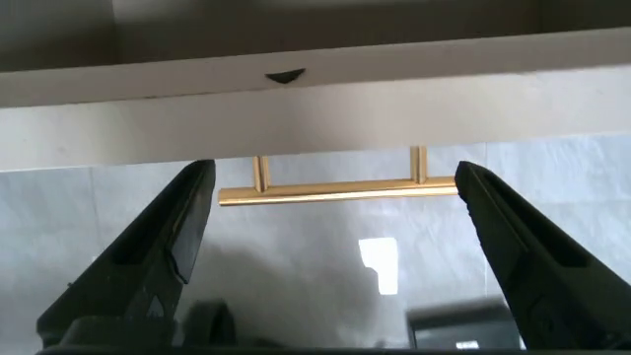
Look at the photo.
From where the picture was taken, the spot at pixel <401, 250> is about 65.7 centimeters away.
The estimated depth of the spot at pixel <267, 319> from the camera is 69.1 centimeters.
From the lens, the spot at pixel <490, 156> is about 60.8 centimeters away.
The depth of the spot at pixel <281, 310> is 69.0 centimeters.
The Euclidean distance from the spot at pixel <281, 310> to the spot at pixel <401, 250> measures 28.4 centimeters.
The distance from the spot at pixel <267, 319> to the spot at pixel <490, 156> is 56.0 centimeters.
